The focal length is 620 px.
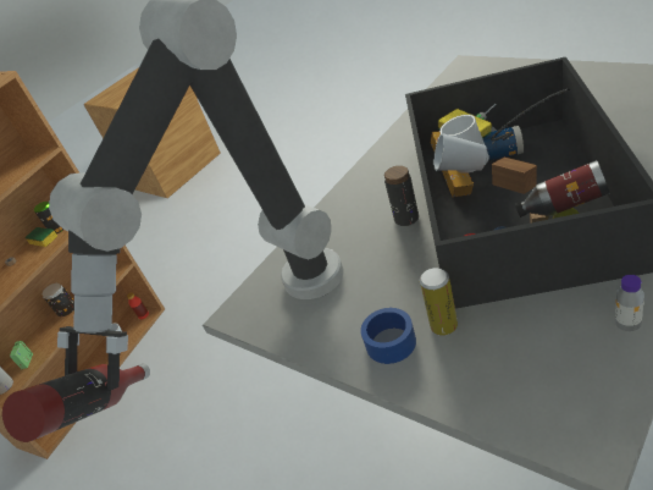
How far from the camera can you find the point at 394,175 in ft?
4.478

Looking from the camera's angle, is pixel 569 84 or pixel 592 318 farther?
pixel 569 84

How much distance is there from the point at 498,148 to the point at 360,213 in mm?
371

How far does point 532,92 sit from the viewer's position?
5.076 ft

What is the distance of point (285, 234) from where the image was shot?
48.81 inches

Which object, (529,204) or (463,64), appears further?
(463,64)

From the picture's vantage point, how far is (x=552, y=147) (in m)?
1.517

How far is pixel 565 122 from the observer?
5.177 ft

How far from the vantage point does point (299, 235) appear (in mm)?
1229

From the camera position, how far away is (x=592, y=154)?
1.390 meters

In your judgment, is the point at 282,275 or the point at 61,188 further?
the point at 282,275

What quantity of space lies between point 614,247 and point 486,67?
987 mm

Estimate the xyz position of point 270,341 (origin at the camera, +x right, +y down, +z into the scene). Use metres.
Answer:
(-0.115, 0.199, 1.275)

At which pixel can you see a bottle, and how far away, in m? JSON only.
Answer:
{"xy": [65, 401], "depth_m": 0.948}

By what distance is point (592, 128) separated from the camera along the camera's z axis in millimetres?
1352

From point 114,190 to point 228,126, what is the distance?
21.8 centimetres

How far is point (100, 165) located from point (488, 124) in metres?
0.903

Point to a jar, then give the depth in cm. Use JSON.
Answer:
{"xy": [400, 196], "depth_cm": 137.7}

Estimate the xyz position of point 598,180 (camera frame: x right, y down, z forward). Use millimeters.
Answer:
(523, -124, 1173)
